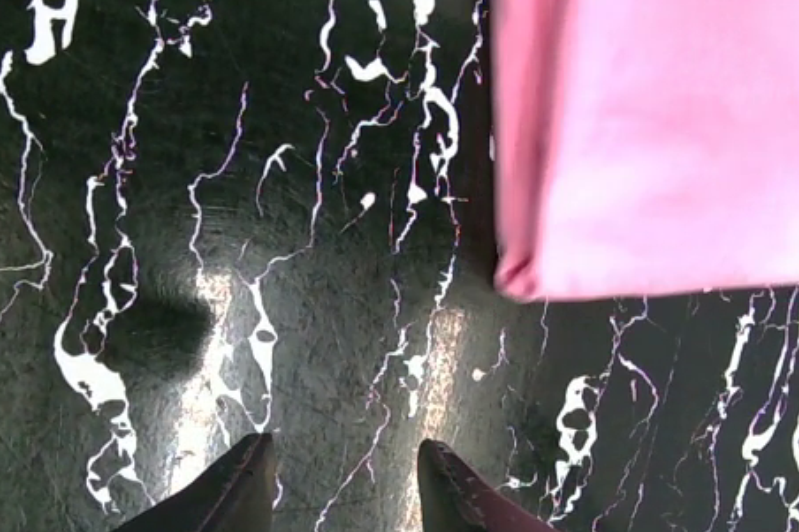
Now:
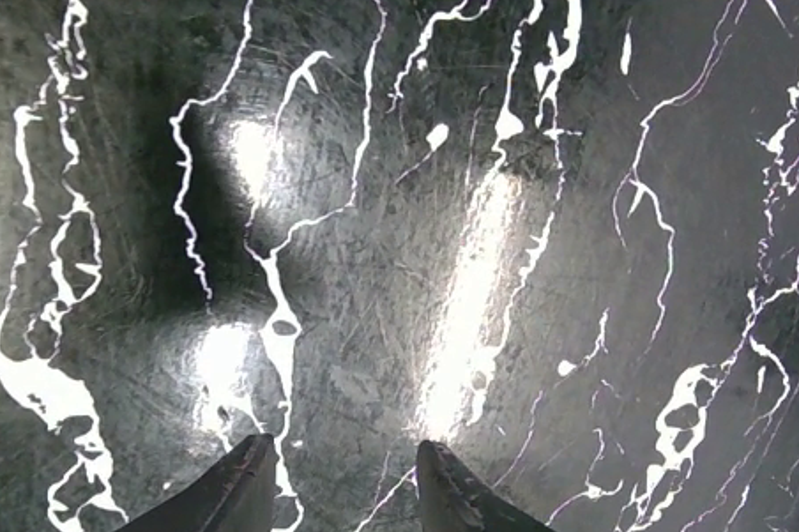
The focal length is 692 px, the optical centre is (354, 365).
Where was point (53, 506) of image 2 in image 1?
[90, 475]
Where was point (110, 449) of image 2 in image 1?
[136, 429]
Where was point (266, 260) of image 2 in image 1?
[252, 285]
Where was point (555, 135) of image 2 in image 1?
[450, 201]
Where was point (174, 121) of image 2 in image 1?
[190, 187]
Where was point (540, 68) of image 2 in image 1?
[434, 156]
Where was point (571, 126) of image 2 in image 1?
[460, 195]
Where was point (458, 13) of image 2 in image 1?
[376, 121]
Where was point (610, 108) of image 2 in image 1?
[486, 183]
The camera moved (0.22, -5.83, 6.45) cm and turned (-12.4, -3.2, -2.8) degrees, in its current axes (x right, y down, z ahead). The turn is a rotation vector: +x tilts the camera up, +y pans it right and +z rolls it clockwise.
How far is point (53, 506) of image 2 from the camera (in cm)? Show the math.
Match in image 1: (90, 475)
Lens distortion: small
Corrected for the turn = (90, 475) rotated by (12.4, 3.2, 2.8) degrees = (134, 312)
Shift in y = 312 - 506 = -194 px
Pixels from centre = 312 - 365 = -53 px
Depth = (focal length · move down - pixels from centre · move ahead) / shift = (692 · (-5.83) - (-53) · 6.45) / (-194) = (-4034.36 - (-341.85)) / (-194) = -3692.51 / (-194) = 19.0 cm
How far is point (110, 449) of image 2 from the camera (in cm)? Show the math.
Match in image 1: (136, 429)
Lens distortion: small
Corrected for the turn = (136, 429) rotated by (12.4, 3.2, 2.8) degrees = (178, 269)
Shift in y = 269 - 449 = -180 px
Pixels from centre = 269 - 365 = -96 px
Depth = (focal length · move down - pixels from centre · move ahead) / shift = (692 · (-5.83) - (-96) · 6.45) / (-180) = (-4034.36 - (-619.2)) / (-180) = -3415.16 / (-180) = 19.0 cm
